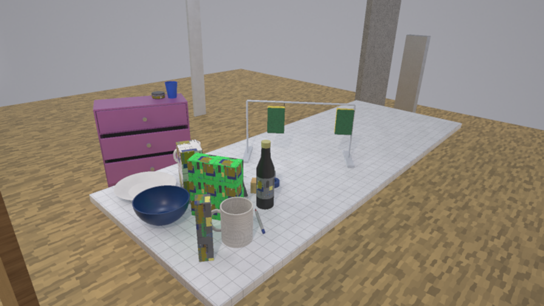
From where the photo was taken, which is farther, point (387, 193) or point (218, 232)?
point (387, 193)

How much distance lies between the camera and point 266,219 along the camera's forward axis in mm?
1078

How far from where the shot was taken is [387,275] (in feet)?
6.01

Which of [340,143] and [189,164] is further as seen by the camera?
[340,143]

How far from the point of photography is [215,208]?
105.1 centimetres

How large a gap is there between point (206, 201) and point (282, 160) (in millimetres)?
685

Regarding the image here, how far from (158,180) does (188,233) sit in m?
0.35

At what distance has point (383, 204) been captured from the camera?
8.161 feet

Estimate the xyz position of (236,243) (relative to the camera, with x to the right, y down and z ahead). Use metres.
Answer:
(-0.098, 0.251, 0.944)

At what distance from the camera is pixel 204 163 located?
3.269 ft

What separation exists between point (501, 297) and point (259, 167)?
4.958 feet

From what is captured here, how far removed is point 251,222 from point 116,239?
145.2 cm

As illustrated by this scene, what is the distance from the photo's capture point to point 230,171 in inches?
38.72

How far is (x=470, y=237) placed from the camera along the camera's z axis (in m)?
2.15

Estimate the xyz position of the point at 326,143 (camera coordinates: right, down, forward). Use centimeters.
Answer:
(26.9, -4.6, 167.2)

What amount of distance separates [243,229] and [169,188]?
334mm

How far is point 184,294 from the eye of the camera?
168.7 cm

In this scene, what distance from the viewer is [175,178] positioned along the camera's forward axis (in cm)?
131.3

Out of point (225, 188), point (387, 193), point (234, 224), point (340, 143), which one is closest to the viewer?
point (234, 224)

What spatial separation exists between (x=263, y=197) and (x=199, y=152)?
0.25 m

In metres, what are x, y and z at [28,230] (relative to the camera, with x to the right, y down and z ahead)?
(-1.509, 0.480, 2.117)

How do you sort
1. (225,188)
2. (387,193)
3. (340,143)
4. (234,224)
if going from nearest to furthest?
(234,224) < (225,188) < (340,143) < (387,193)
